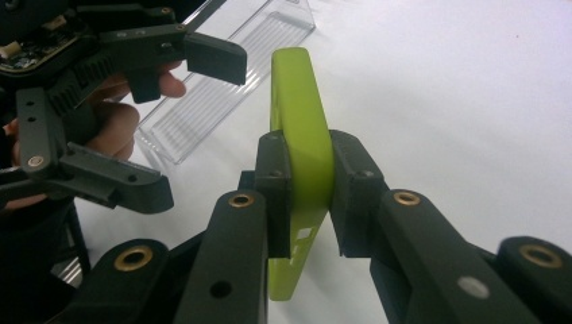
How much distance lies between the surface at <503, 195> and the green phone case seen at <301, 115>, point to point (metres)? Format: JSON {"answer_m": 0.197}
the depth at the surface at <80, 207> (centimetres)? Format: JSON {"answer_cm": 38.6}
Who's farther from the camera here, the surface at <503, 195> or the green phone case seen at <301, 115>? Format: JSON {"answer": "surface at <503, 195>"}
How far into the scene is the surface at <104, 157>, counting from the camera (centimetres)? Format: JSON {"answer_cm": 12.3}
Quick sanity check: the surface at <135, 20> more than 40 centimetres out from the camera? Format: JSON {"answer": false}
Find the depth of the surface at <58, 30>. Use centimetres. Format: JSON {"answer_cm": 15.4}
